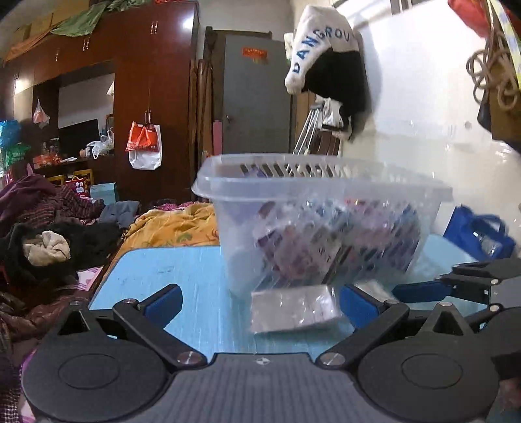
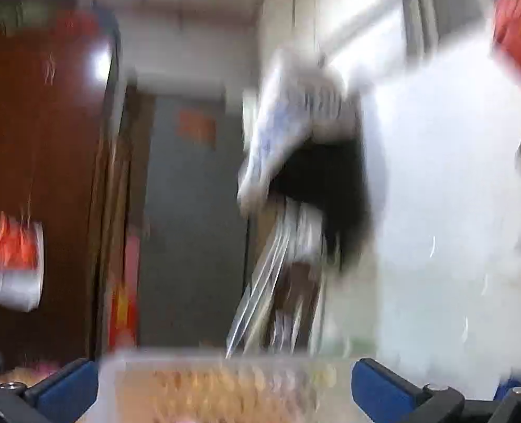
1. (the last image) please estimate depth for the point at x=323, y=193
Somewhere near 1.375 m.
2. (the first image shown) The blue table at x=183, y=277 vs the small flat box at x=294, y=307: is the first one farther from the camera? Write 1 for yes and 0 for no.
1
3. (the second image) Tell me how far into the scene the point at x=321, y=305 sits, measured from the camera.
Roughly 1.645 m from the viewpoint.
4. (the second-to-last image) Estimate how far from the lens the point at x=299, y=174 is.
Roughly 0.353 m from the viewpoint.
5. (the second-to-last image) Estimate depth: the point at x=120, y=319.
I'd estimate 0.078 m.
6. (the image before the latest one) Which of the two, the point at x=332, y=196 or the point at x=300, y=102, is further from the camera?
I think the point at x=300, y=102.
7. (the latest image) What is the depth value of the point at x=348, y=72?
Approximately 1.629 m.
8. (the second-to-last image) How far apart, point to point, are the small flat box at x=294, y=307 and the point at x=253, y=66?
They're about 2.706 m apart.
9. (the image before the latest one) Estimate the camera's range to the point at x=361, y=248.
Maybe 0.226 m.
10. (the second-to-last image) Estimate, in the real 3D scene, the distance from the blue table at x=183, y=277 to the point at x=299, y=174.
Somewhere around 0.220 m.
